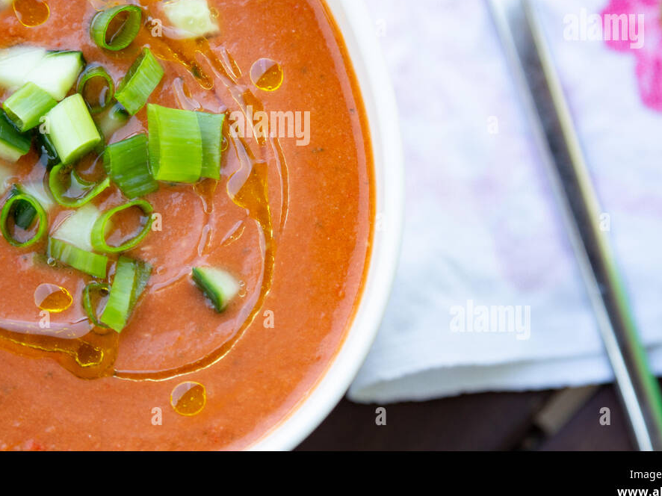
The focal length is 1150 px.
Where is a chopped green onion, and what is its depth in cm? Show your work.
Location: (173, 145)
Edges: (166, 107), (182, 181)
Size in the image = √((182 − 166)² + (181 − 107)²) = 76 px
True size ≈ 1.3 cm
Distance = focal length × true size / size in the image = 1150 × 1.3 / 76 = 19.7 cm
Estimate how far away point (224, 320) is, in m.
0.20
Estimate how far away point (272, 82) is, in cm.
19.6
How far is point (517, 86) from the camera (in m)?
0.23
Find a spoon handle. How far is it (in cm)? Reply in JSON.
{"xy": [562, 155], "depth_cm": 22.9}
